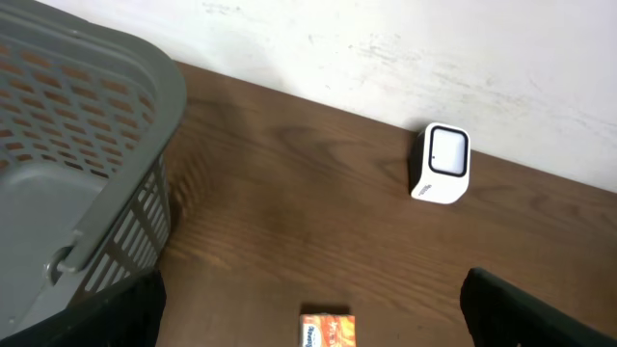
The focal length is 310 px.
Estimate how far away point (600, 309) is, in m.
0.538
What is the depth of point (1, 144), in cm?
39.9
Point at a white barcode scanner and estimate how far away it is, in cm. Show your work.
Pixel: (442, 145)
Opposite edges: (436, 202), (441, 123)
Size in the image = sqrt((441 - 436)**2 + (202 - 123)**2) = 79 px
True size ~ 14.0 cm
Depth = focal length * true size / size in the image = 310 * 14.0 / 79 = 54.9 cm
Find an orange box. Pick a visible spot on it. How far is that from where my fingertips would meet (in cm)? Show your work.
Where the fingertips would meet: pixel (307, 284), depth ~ 9.5 cm
Orange box: pixel (329, 331), depth ~ 40.5 cm
Ahead = object depth - fingertip depth = 40.5 - 9.5 = 31.0 cm
Right of the fingertips ~ 2.5 cm
Down from the fingertips ~ 17.0 cm
Total distance = sqrt(ahead**2 + right**2 + down**2) = sqrt(31.0**2 + 2.5**2 + 17.0**2) = 35.4 cm
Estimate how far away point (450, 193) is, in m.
0.542
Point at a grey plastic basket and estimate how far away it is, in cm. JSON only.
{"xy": [93, 92], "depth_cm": 31.2}
